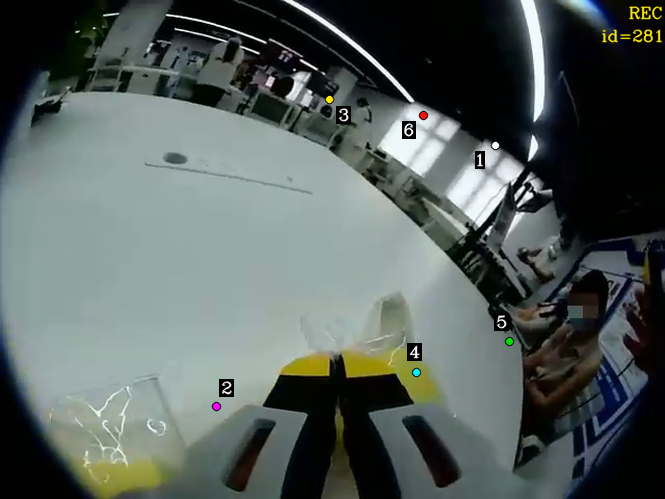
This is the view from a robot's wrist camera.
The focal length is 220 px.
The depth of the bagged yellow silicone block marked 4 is 13 centimetres.
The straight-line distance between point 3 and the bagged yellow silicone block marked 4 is 386 centimetres.
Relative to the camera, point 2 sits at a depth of 8 centimetres.
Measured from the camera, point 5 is 41 centimetres away.
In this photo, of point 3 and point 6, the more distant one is point 6.
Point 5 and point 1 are 488 centimetres apart.
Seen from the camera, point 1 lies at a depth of 341 centimetres.
